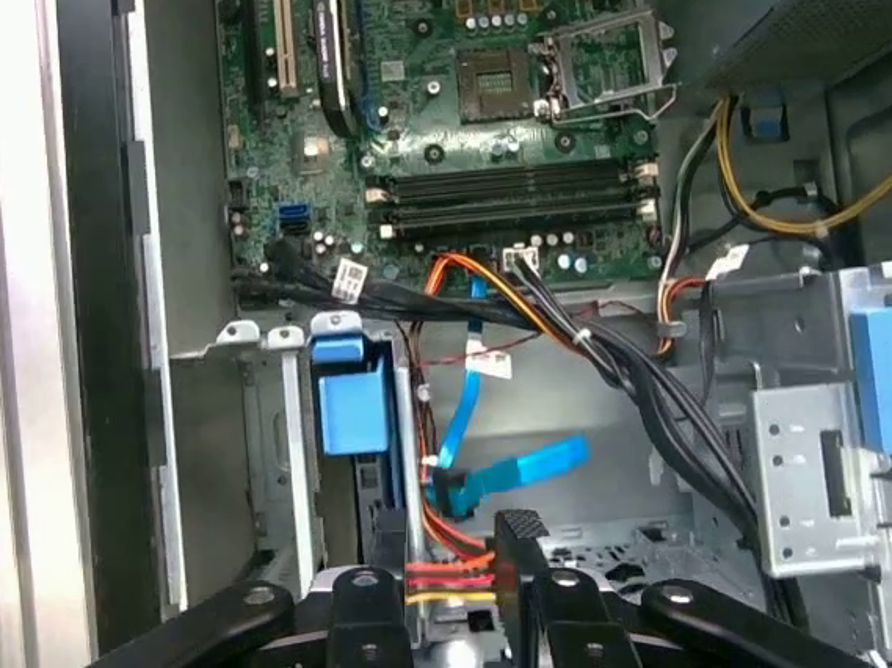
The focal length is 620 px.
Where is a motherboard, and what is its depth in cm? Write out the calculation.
Location: (442, 80)
Edges: (223, 100), (670, 100)
Span in the image = 670 - 223 = 447 px
True span ≈ 25.0 cm
Depth = focal length * true span / span in the image = 620 * 25.0 / 447 = 34.7 cm
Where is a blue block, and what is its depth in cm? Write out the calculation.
Location: (884, 334)
Edges: (884, 308), (884, 452)
Span in the image = 452 - 308 = 144 px
True span ≈ 4.6 cm
Depth = focal length * true span / span in the image = 620 * 4.6 / 144 = 19.8 cm
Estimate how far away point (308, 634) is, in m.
0.101
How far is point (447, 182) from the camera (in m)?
0.349
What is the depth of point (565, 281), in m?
0.352
